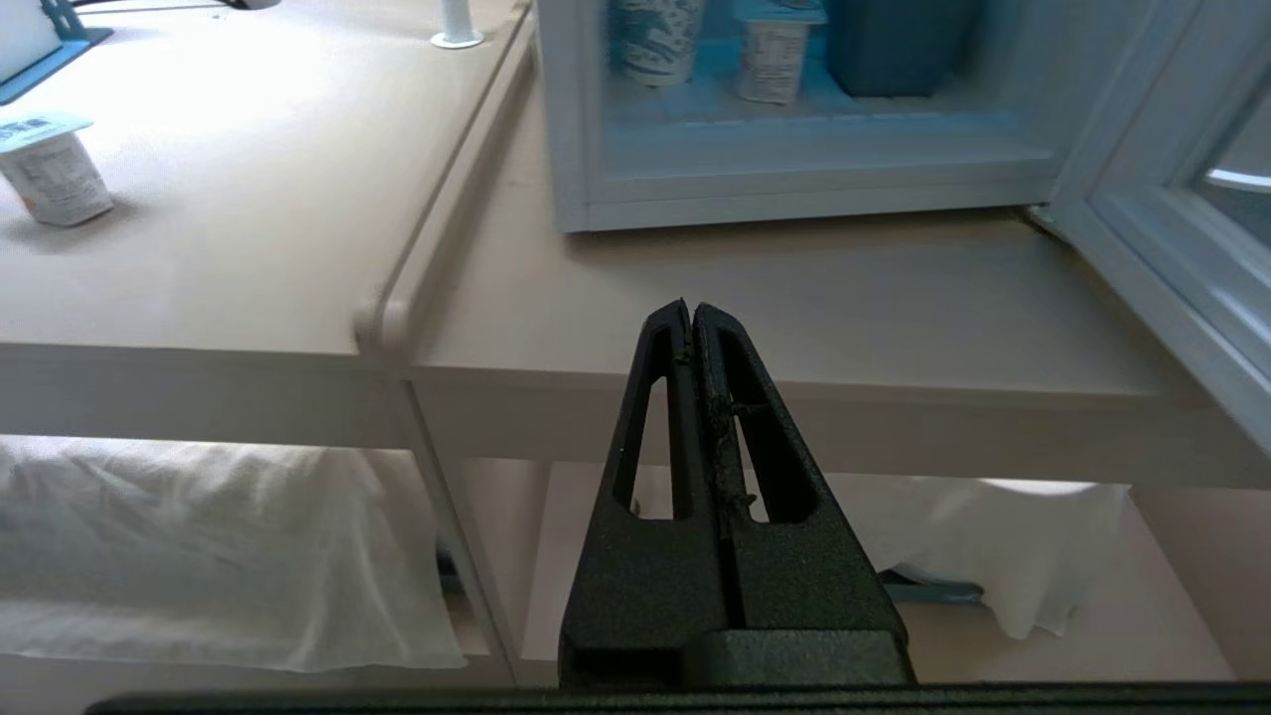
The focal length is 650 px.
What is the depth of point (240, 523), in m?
0.698
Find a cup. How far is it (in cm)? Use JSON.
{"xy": [659, 38], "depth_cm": 47.3}
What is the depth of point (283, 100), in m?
0.599
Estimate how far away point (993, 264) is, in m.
0.441
